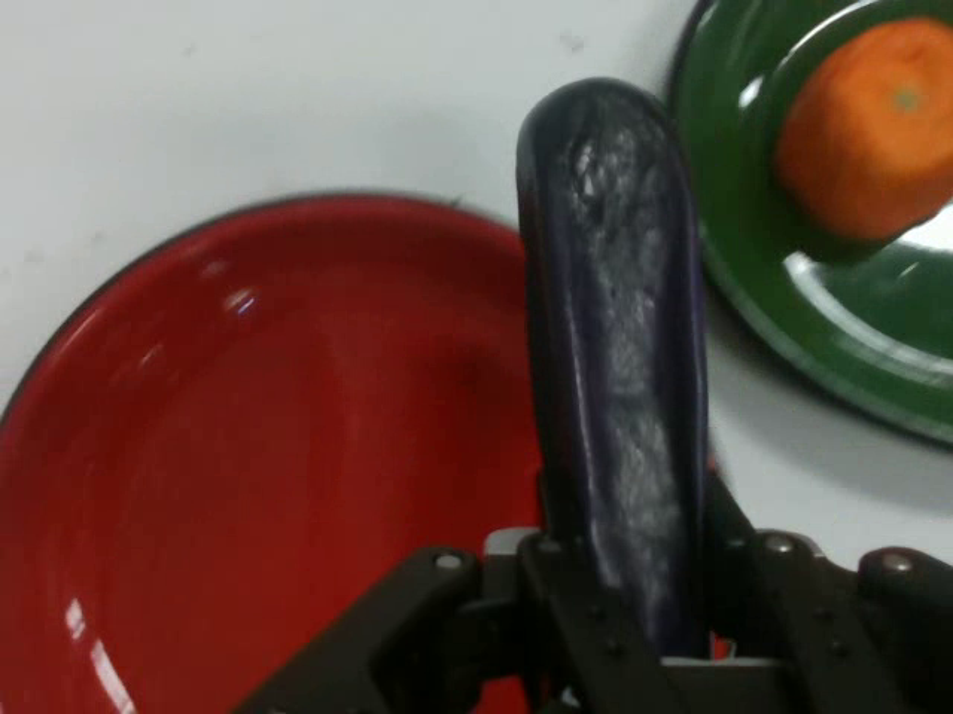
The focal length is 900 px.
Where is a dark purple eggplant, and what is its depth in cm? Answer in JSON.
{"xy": [606, 207], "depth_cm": 16.4}
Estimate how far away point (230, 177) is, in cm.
35.1
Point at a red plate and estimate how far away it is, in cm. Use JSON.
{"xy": [286, 405], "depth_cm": 32.2}
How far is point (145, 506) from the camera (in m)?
0.317
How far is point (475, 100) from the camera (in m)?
0.350
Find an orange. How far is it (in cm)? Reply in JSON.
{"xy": [865, 145], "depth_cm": 28.1}
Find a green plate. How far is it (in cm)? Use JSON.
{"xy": [858, 319], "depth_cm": 31.1}
